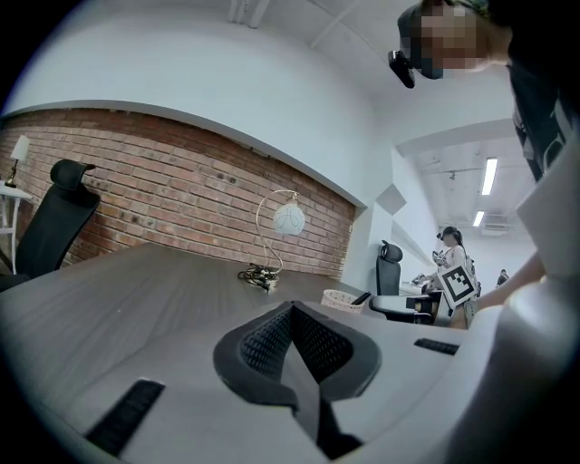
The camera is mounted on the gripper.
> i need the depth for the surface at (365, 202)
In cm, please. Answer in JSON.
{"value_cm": 112.0}
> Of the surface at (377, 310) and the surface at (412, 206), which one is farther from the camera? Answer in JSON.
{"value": "surface at (412, 206)"}
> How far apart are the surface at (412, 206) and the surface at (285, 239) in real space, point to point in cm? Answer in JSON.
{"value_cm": 226.4}
